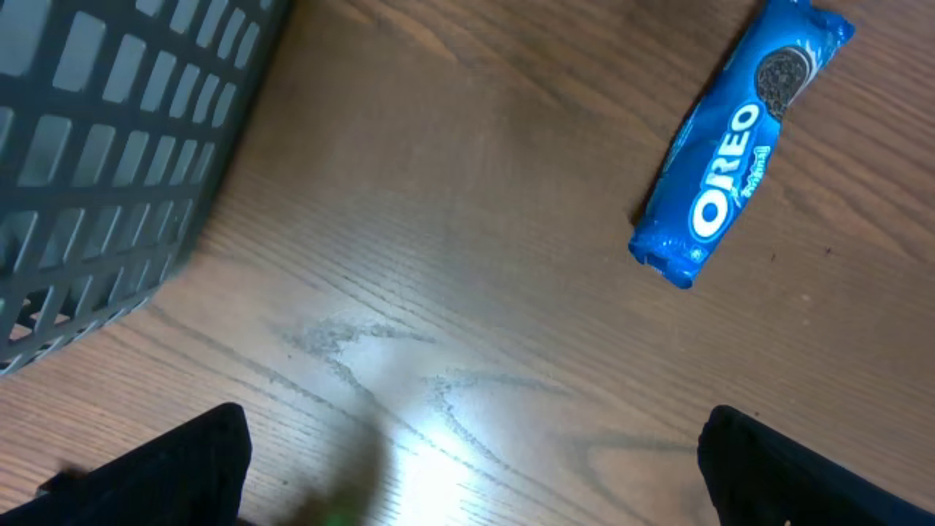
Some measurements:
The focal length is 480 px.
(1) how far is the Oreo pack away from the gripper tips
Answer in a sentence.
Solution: The gap between the jaw tips and the Oreo pack is about 10.7 inches.
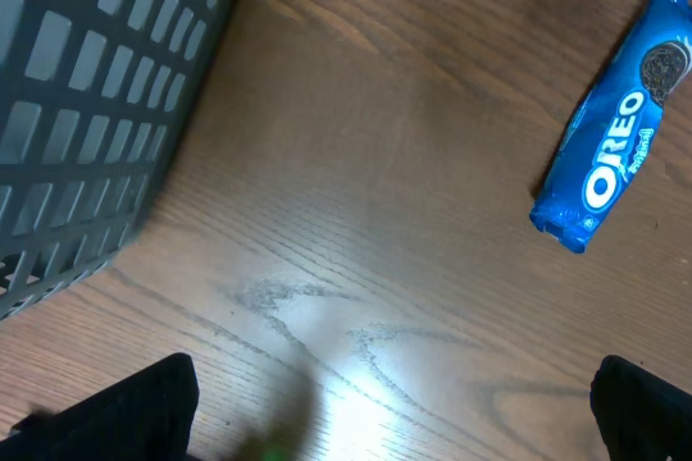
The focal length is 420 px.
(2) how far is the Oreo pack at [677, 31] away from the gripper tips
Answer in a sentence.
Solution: The gap between the jaw tips and the Oreo pack at [677, 31] is about 12.7 inches.
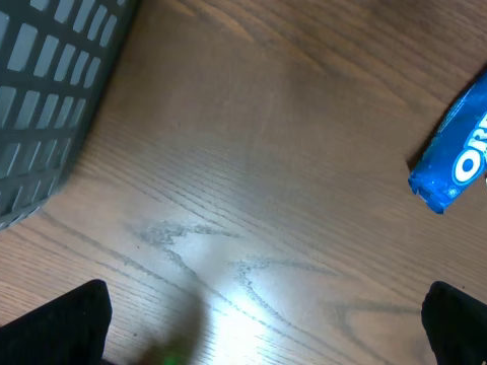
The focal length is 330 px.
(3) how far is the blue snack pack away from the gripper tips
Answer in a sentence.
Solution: The gap between the jaw tips and the blue snack pack is about 11.5 inches.
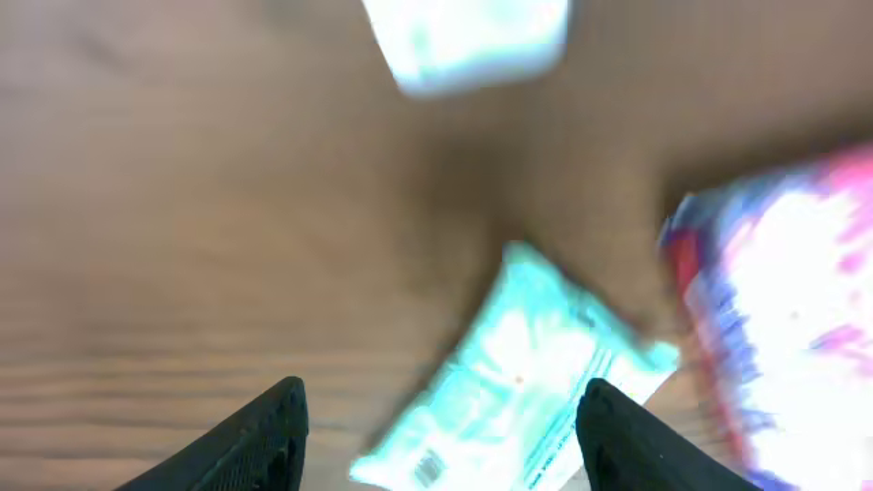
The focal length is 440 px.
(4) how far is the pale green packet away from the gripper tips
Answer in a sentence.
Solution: The gap between the jaw tips and the pale green packet is about 3.2 inches.
